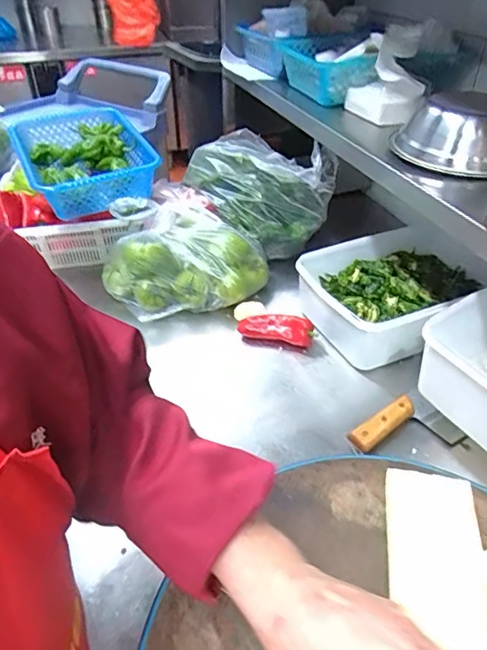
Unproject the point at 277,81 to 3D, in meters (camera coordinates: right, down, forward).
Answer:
(0.074, -0.529, 1.050)

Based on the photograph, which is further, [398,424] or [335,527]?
[398,424]

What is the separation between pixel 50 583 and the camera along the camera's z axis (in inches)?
9.54

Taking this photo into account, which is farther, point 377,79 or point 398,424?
point 377,79

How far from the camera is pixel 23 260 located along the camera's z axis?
10.66 inches

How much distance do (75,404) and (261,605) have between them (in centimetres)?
15.2

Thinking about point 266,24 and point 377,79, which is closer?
point 377,79

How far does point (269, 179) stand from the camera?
96.2 centimetres

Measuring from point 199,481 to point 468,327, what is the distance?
1.534ft

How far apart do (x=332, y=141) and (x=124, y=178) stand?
362 mm

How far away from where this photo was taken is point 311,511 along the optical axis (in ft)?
1.590

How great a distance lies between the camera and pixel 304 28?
1.031 m

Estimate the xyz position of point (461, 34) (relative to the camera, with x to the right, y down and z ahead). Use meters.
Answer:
(0.463, -0.617, 1.027)

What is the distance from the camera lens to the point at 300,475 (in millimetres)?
515

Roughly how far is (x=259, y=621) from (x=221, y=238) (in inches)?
26.65

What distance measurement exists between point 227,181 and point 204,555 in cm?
79.2

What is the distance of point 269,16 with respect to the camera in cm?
106.9

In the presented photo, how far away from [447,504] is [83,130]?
929 mm

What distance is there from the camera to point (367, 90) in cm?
83.5

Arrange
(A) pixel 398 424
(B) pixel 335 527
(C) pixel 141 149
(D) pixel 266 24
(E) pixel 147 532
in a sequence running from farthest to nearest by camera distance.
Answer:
1. (D) pixel 266 24
2. (C) pixel 141 149
3. (A) pixel 398 424
4. (B) pixel 335 527
5. (E) pixel 147 532

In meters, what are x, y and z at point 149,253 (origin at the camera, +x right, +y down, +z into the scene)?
(-0.158, -0.120, 0.812)

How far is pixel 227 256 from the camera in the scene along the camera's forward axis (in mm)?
852

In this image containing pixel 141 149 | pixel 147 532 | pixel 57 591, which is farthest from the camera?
pixel 141 149
